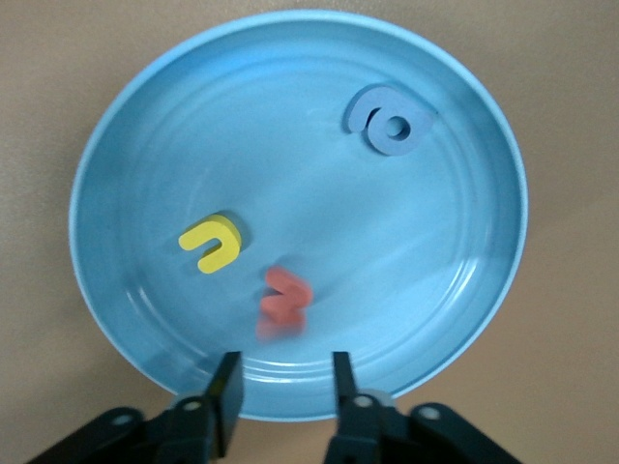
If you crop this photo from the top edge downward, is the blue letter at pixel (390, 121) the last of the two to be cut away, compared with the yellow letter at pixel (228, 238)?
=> no
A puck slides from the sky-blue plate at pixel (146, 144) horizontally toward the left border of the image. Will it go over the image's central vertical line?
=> no
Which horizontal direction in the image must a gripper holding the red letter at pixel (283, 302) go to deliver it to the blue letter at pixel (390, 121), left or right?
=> right
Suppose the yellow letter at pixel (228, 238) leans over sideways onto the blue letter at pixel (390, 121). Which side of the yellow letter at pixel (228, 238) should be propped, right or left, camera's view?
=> right
